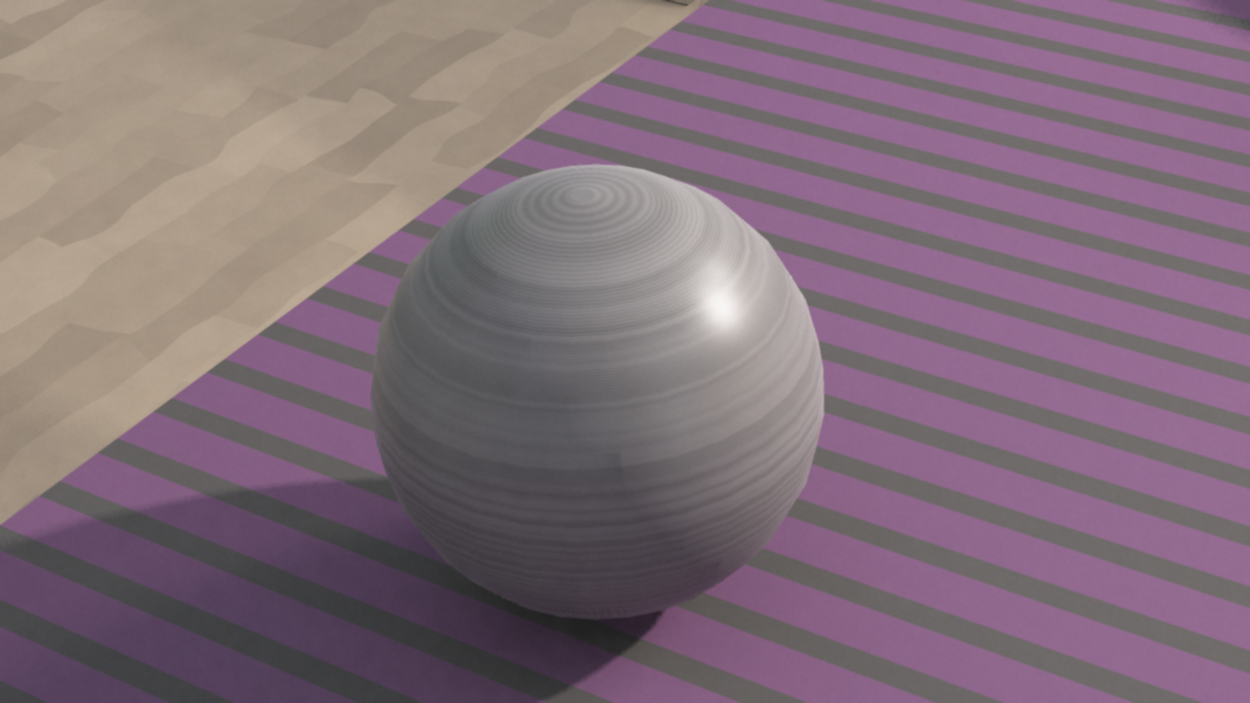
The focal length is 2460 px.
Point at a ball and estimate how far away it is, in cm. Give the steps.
Location: (597, 392)
Endpoints: (471, 204), (722, 580)
Span in pixels = √((722 - 471)² + (580 - 204)²) = 452 px
Physical span ≈ 6.5 cm
Depth = focal length × physical span / span in pixels = 2460 × 6.5 / 452 = 35.4 cm
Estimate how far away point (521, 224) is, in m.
0.342
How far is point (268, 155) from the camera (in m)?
1.946
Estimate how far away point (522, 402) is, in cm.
33.1
